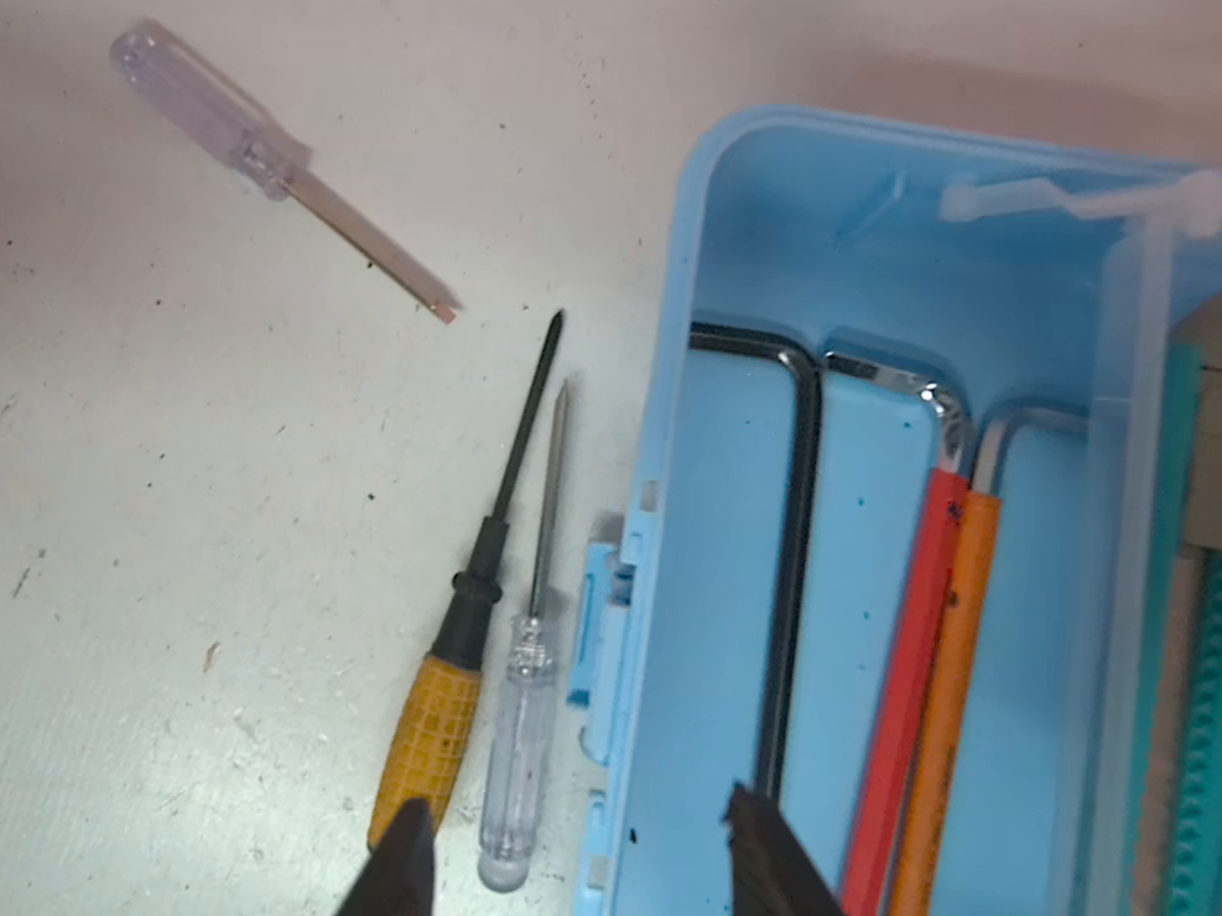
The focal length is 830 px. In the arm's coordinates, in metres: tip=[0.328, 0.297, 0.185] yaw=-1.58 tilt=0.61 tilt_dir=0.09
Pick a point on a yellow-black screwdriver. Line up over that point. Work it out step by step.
Yellow-black screwdriver: at (440, 708)
Going straight down, the gripper lands at: (591, 663)
Gap right in the picture ≈ -0.047 m
Gap up in the picture ≈ -0.021 m
Picture right, in the arm's axes = (cos(yaw), sin(yaw)) = (cos(-1.58), sin(-1.58)) = (-0.009, -1.000)
Picture up, in the arm's axes = (-sin(yaw), cos(yaw)) = (1.000, -0.009)
Move = gap right × picture right + gap up × picture up = -0.047 × (-0.009, -1.000) + (-0.021) × (1.000, -0.009) = (-0.021, 0.047) m
Target = tip + move = (0.328, 0.297) + (-0.021, 0.047) = (0.307, 0.344) m
Distance to move = √((-0.021)² + 0.047²) = 0.051 m
Lined up before moving (within 0.02 m)? 0.051 ≥ 0.02, so no
